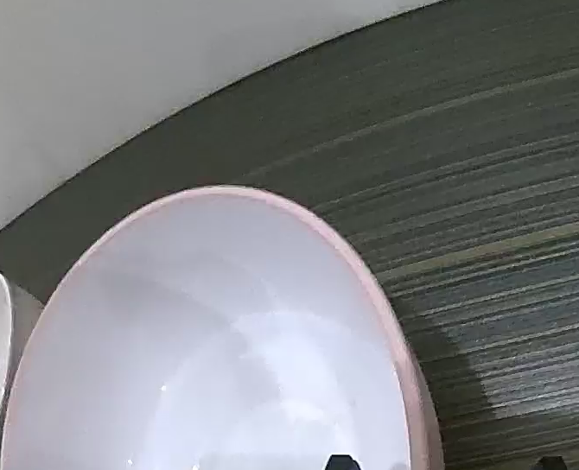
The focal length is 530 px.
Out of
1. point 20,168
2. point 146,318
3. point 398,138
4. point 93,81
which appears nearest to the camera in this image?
point 146,318

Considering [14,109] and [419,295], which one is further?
[14,109]

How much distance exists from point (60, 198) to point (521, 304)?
35.6 cm

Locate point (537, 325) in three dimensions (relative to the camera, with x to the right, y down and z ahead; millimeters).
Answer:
(87, 31, 174)

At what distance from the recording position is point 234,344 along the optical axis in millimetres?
183

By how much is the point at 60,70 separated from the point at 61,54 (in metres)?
0.013

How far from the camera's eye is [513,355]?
173 mm

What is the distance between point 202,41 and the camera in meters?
0.317

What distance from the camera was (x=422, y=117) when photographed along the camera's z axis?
247mm

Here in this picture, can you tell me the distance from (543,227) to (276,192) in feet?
0.435

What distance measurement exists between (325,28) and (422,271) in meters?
0.176

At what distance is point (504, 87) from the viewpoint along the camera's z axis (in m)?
0.233

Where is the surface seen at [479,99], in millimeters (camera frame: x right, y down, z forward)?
(85, -66, 237)

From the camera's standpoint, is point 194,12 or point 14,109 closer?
point 194,12

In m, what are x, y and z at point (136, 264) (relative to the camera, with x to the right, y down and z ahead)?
(-0.050, 0.008, 0.170)

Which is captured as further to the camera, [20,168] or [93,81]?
[20,168]

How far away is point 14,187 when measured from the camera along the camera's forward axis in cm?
41.7

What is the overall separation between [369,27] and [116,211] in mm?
195

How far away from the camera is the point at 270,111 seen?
1.010 feet

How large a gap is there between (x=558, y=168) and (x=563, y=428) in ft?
0.348

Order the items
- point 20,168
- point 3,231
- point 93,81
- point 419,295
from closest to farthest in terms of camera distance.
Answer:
point 419,295 → point 93,81 → point 20,168 → point 3,231

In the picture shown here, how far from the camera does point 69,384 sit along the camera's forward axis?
176mm

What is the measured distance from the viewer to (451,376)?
0.182 metres
